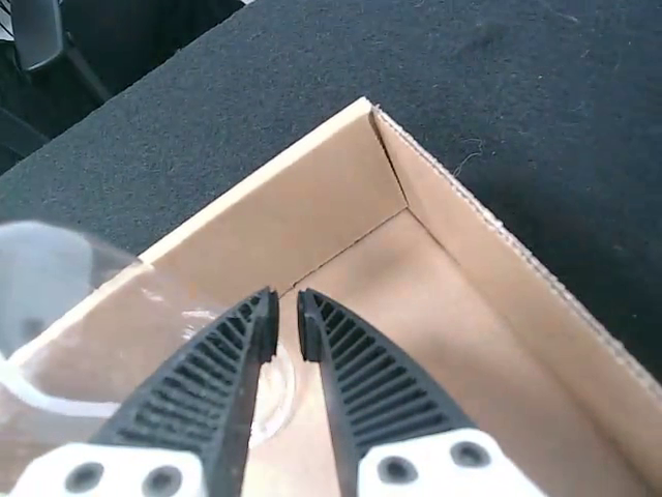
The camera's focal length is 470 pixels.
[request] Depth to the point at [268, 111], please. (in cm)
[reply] 20.2 cm
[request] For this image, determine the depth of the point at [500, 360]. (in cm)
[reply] 12.7 cm
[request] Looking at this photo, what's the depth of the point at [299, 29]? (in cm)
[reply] 21.4 cm
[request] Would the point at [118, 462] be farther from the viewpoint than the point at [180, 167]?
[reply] no
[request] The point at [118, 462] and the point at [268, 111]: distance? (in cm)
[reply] 15.7 cm
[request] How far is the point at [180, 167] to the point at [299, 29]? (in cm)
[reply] 8.2 cm
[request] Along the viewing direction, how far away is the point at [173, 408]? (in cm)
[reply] 8.7 cm
